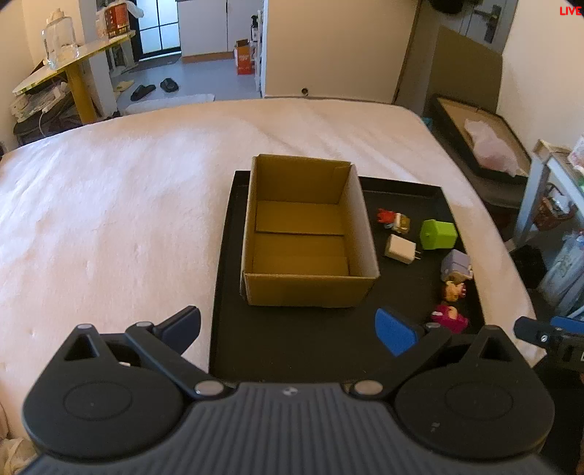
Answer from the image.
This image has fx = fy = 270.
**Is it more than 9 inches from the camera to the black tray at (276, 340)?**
Yes.

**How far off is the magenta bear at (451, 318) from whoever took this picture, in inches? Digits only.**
12.6

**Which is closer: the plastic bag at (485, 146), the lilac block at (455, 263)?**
lilac block

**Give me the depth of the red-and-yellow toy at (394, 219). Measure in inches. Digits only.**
16.4

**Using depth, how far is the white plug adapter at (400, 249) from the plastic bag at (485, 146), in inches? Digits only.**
20.0

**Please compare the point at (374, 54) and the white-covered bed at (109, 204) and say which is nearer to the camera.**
white-covered bed at (109, 204)

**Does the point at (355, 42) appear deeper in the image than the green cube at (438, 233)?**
Yes.

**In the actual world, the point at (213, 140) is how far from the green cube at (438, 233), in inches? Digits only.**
19.2

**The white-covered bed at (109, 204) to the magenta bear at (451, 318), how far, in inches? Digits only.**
23.8

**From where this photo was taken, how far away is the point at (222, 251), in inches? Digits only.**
14.2

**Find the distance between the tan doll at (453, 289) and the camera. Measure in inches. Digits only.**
13.6

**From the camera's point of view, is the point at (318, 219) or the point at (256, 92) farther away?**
point at (256, 92)

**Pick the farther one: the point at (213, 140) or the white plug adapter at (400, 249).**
point at (213, 140)

